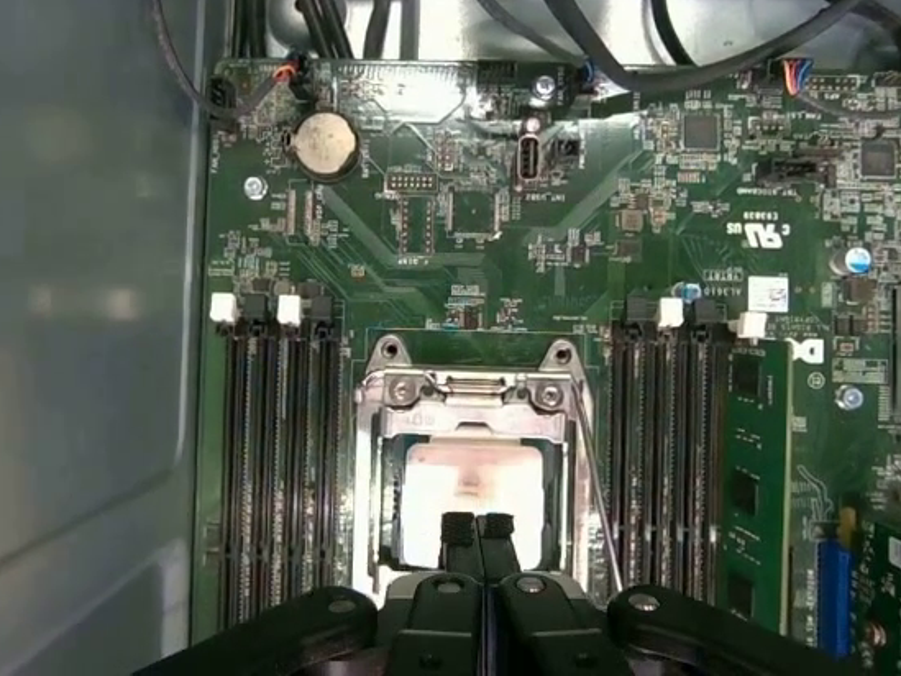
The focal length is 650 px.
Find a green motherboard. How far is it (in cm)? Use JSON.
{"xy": [501, 240], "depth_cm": 21.3}
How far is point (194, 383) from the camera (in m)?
0.210
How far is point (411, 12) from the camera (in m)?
0.232
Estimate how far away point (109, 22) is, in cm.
15.6
